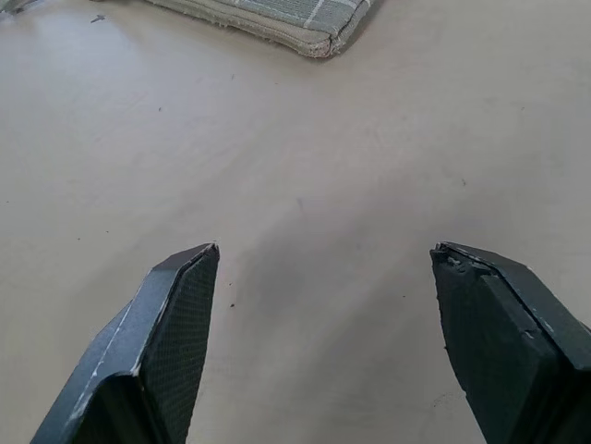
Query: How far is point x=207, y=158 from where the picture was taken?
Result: 0.150 m
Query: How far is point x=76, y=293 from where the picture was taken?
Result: 0.129 m
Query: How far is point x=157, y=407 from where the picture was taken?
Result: 0.060 m
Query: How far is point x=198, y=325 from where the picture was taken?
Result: 0.083 m
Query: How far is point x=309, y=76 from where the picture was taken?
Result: 0.163 m
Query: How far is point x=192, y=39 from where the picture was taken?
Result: 0.187 m
